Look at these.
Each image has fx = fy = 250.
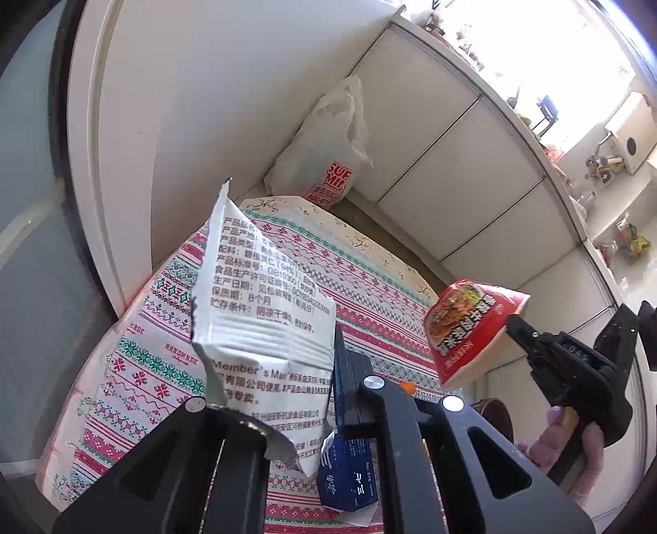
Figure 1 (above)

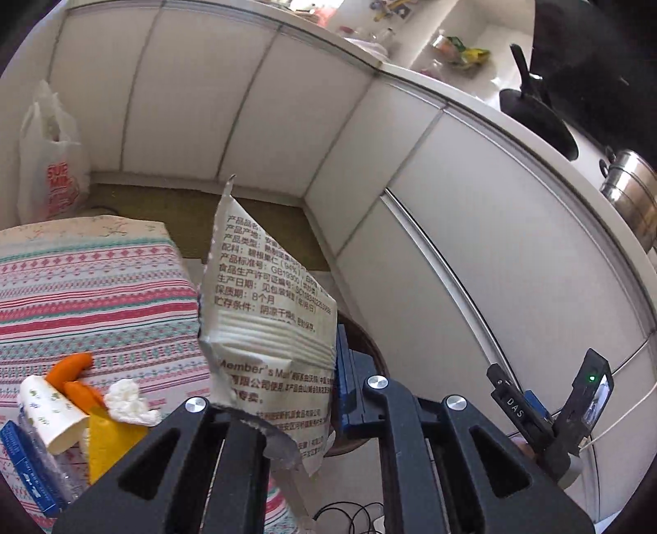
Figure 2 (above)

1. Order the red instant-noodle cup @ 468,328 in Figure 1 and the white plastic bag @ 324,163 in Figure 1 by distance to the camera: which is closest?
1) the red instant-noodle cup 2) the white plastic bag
1)
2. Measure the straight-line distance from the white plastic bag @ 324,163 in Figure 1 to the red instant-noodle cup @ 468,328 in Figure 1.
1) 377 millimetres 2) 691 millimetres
2)
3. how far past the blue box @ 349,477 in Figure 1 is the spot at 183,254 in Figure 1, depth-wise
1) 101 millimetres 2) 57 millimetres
1)
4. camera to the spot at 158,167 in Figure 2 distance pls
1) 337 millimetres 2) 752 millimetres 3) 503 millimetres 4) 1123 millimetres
2)
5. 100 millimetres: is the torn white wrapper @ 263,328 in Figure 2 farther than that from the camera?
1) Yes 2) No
2)
